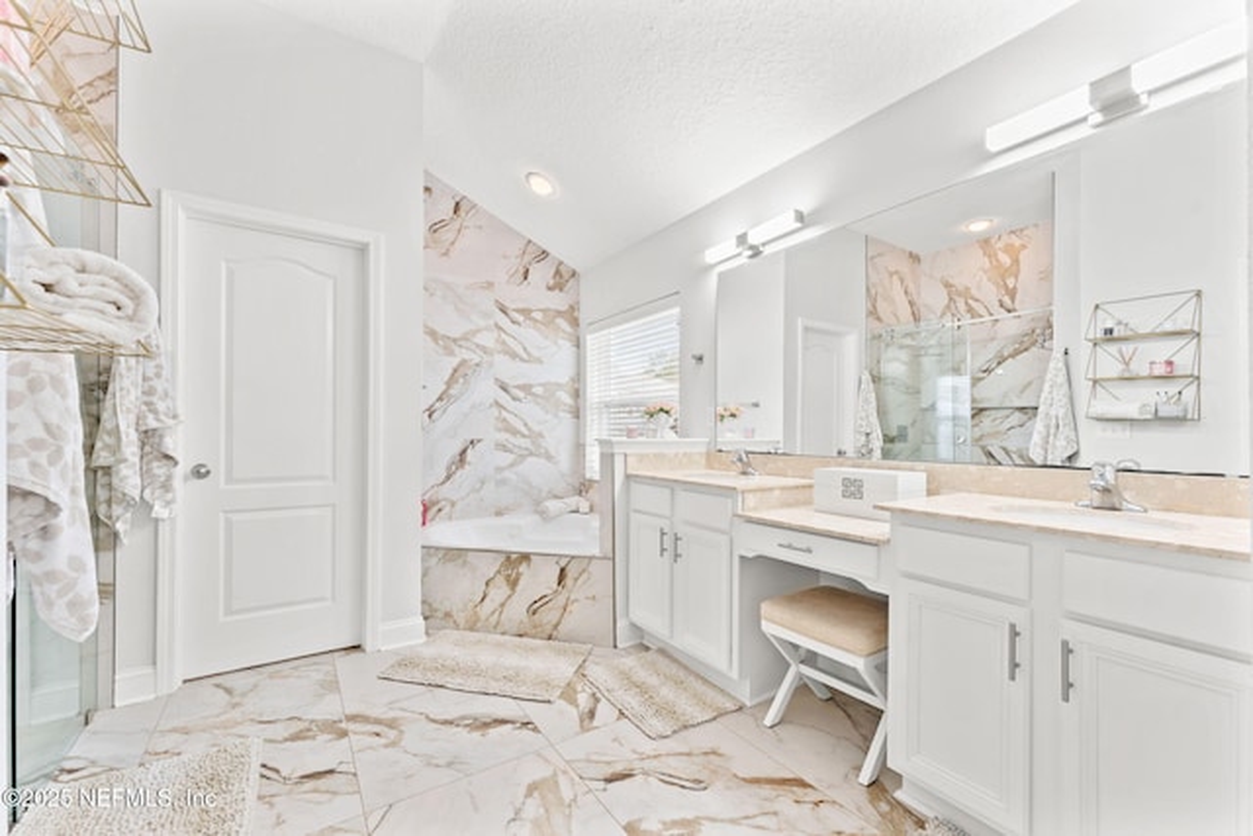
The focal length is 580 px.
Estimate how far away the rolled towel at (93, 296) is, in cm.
98.4
